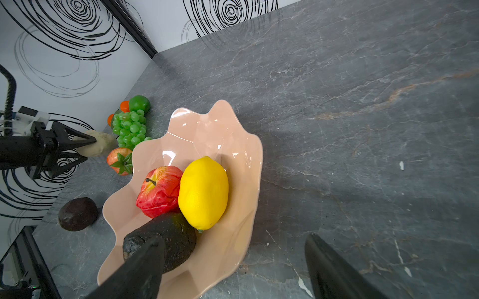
Q1. How wide is the glossy yellow lemon, so I know how far to open the claw?
A1. Approximately 58 mm

Q2. Which is further off, the bowl or the streaked red plastic apple?
A2. The bowl

Q3. How far away does the dark round fruit seen at (78, 212) sit from the point where this was shot?
A3. Approximately 336 mm

Q4. Give the depth of the glossy yellow lemon relative to the camera.
A4. Approximately 193 mm

Q5. how far away is the glossy yellow lemon seen at (203, 185) from the bowl seen at (212, 134)
A5. Approximately 99 mm

